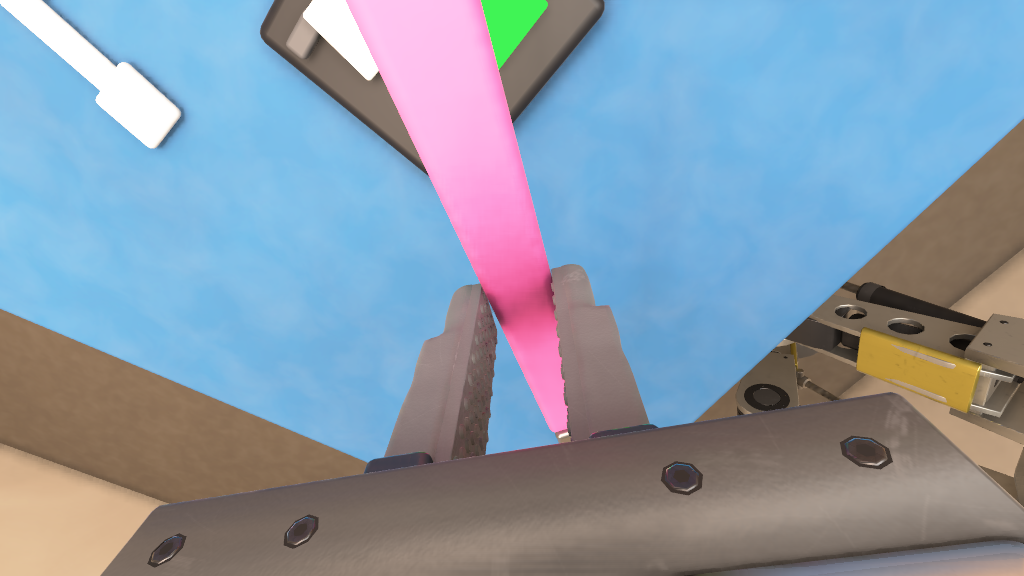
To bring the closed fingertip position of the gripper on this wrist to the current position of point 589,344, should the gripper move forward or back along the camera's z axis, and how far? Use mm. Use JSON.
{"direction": "back", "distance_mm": 48}

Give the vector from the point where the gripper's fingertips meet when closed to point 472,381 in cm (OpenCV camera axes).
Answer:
(-1.3, 1.8, -4.4)

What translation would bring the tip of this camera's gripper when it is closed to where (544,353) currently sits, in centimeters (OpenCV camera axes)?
(0.9, 2.1, 2.5)

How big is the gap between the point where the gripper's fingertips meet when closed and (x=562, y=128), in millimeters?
213

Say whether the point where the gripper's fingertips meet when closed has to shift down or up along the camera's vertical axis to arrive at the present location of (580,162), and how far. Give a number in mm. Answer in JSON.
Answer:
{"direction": "up", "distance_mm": 97}

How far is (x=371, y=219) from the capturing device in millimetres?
362

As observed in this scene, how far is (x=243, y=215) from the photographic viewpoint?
0.363 metres

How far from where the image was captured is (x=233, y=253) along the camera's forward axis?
37.8 centimetres

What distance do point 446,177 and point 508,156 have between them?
0.015 m

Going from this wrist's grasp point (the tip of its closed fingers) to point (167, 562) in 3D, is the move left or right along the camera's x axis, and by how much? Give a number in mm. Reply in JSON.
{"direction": "left", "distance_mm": 51}

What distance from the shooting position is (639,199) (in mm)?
349

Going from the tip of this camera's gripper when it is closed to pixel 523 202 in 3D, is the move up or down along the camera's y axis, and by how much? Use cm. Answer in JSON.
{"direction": "up", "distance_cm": 2.6}

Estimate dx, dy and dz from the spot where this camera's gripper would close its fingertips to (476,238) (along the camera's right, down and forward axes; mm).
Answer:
(-13, -17, -31)

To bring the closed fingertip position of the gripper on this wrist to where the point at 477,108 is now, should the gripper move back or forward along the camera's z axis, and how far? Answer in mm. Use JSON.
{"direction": "back", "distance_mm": 60}

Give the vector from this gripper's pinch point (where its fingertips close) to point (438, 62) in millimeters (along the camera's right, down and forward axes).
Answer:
(-17, -46, -68)

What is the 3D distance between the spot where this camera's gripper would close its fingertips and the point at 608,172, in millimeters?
219

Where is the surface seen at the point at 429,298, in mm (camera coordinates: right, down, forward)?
(-71, 9, 394)

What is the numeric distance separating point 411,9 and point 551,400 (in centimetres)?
17.3

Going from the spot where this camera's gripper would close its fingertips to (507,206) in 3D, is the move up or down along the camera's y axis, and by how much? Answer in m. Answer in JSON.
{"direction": "up", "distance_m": 0.025}
